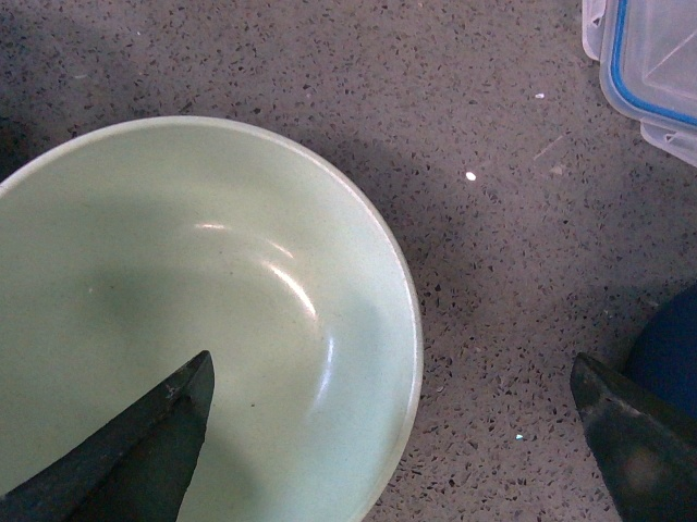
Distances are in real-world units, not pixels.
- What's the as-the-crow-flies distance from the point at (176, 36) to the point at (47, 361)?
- 0.144 m
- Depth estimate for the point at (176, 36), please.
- 0.190 m
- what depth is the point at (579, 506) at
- 0.178 m
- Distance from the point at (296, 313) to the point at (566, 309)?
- 0.119 m
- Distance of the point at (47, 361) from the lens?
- 0.139 m
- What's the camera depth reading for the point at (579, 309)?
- 0.193 m
